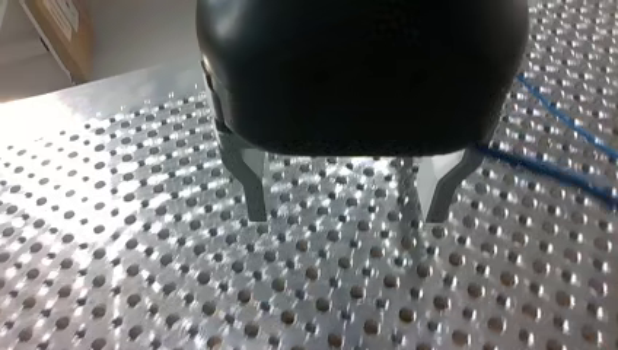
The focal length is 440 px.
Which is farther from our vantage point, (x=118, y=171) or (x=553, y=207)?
(x=118, y=171)

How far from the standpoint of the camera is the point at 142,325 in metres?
0.243

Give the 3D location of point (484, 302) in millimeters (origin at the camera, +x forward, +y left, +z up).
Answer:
(235, -90, -60)

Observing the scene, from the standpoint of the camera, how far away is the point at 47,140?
0.352 metres

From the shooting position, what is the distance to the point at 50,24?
1317mm

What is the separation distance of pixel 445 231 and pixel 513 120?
114 millimetres

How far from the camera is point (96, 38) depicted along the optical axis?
5.404ft

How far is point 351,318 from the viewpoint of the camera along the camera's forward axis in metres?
0.236

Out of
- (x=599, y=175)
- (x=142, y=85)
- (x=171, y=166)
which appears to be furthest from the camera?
(x=142, y=85)

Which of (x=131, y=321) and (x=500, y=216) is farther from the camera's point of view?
(x=500, y=216)

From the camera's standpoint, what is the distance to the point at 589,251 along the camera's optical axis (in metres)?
0.249

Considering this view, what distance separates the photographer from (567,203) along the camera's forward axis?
10.66 inches

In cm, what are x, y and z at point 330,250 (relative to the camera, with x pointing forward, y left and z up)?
(26.5, -1.0, -3.7)

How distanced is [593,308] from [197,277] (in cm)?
21.5

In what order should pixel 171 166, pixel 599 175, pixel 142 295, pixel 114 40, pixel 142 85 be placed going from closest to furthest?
pixel 142 295 < pixel 599 175 < pixel 171 166 < pixel 142 85 < pixel 114 40

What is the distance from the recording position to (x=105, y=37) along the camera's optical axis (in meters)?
1.653

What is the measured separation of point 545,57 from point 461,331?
25.4cm

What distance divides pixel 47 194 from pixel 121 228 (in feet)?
0.234

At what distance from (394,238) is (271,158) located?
108 mm

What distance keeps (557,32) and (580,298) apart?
25.7 cm

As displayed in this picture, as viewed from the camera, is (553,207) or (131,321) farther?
(553,207)

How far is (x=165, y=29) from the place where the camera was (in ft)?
5.473

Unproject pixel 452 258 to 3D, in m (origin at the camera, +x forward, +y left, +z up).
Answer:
(0.254, -0.079, -0.040)
